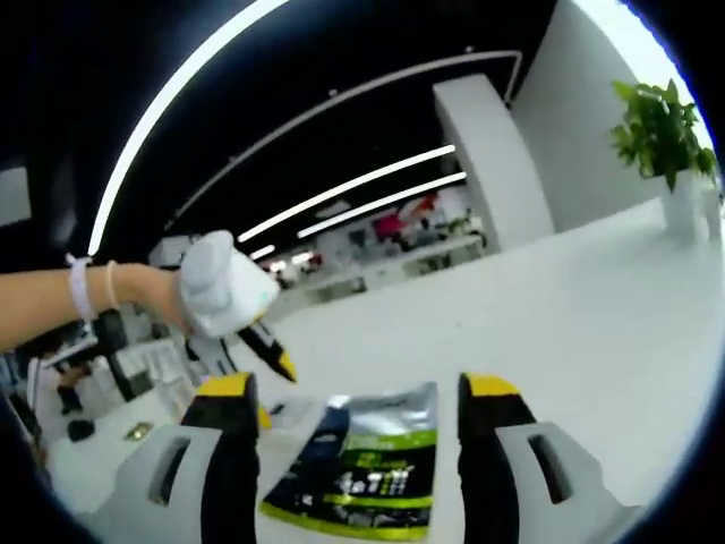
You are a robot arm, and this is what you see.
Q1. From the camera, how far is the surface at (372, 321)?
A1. 54.1 centimeters

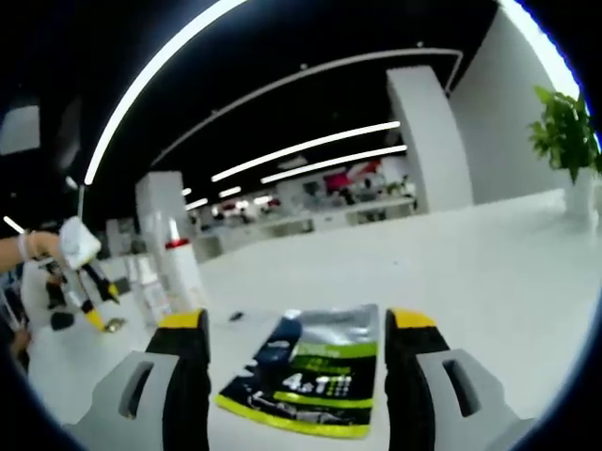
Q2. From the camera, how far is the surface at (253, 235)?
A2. 277.7 centimeters

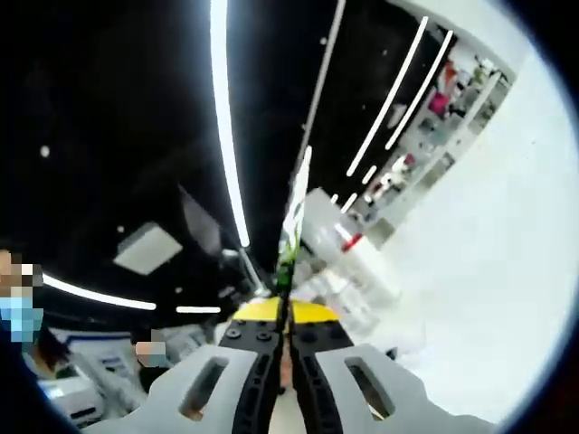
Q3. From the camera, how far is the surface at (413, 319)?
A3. 16.8 centimeters

